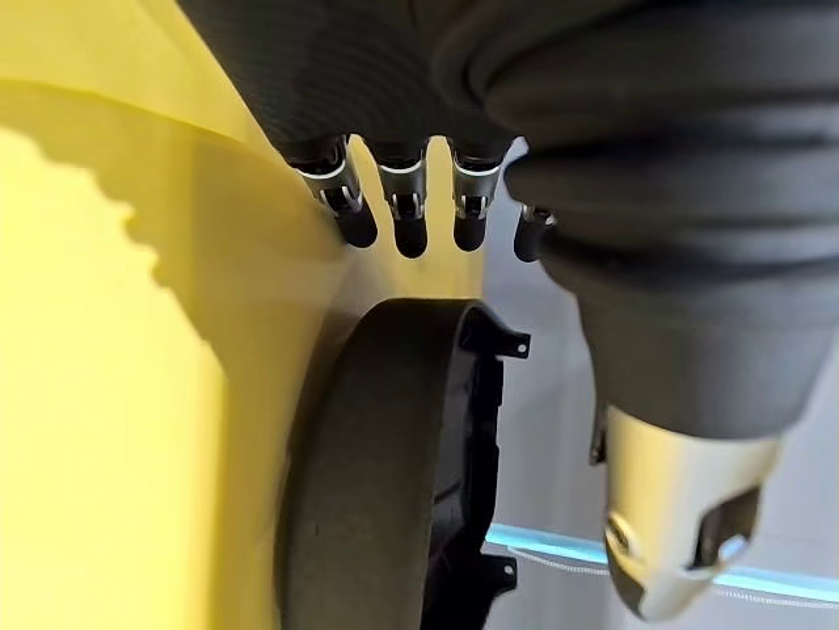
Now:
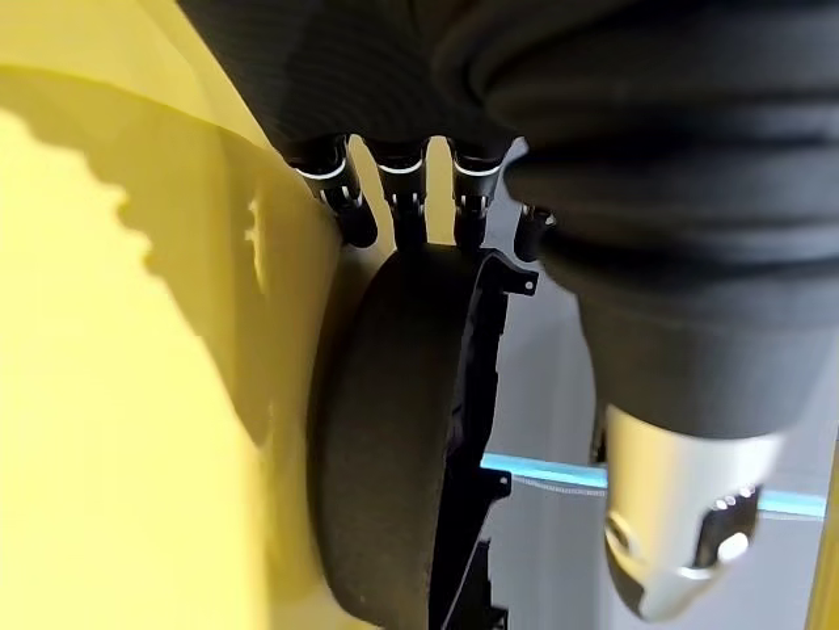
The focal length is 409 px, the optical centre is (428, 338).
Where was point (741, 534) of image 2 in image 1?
on the gripper
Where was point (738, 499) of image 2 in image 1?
on the gripper
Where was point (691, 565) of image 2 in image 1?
on the gripper
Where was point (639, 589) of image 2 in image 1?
on the gripper
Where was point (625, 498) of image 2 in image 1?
on the gripper
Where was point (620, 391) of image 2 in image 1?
on the gripper
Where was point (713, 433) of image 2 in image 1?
on the gripper
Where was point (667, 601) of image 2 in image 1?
on the gripper
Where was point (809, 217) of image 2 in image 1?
on the gripper
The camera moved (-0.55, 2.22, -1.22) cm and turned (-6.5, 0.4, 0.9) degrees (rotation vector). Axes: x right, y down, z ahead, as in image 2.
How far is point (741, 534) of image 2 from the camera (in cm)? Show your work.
In image 1: it moves with the camera, so can't triangulate
Depth ≈ 7.3 cm
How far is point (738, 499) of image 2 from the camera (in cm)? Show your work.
In image 1: it moves with the camera, so can't triangulate
Depth ≈ 6.8 cm
